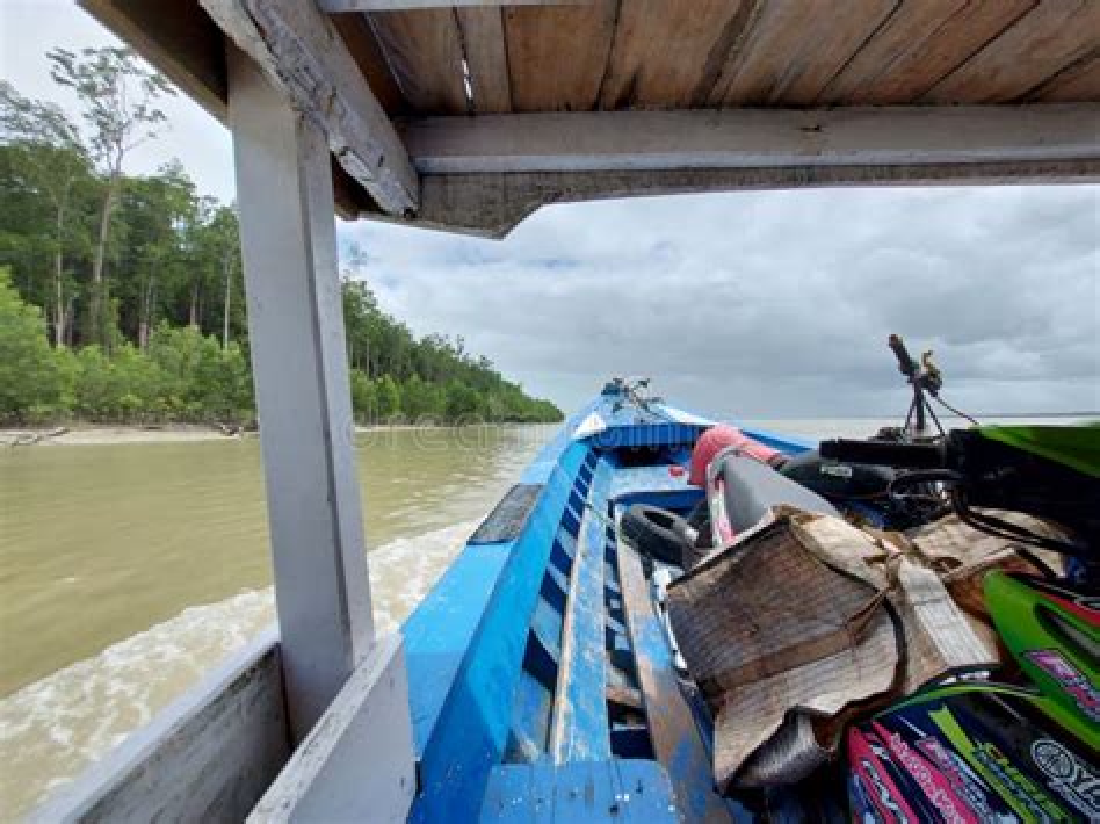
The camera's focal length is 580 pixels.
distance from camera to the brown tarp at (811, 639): 1.142 meters
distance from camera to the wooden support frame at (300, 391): 0.994 meters
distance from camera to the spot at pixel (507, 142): 1.342 meters
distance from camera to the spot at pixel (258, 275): 0.983 meters
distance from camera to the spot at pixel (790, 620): 1.189 meters
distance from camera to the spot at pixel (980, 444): 0.997 meters
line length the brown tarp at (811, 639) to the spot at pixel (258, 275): 1.223 meters
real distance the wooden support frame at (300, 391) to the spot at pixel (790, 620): 1.046 meters
